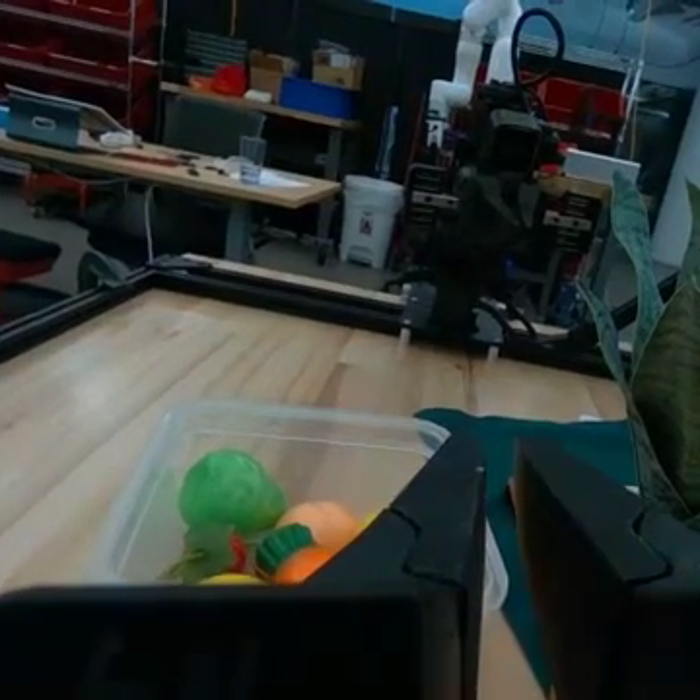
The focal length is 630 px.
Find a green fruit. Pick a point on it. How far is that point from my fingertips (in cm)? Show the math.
Where the fingertips would meet: pixel (502, 465), depth ~ 11.0 cm
Green fruit: pixel (230, 492), depth ~ 33.9 cm
Ahead = object depth - fingertip depth = 33.9 - 11.0 = 22.9 cm
Right of the fingertips ~ -12.6 cm
Down from the fingertips ~ 5.5 cm
Straight-line distance = sqrt(ahead**2 + right**2 + down**2) = sqrt(22.9**2 + (-12.6)**2 + 5.5**2) = 26.7 cm
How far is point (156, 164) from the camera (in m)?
2.26
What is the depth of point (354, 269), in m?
4.60
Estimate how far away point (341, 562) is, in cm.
6.4
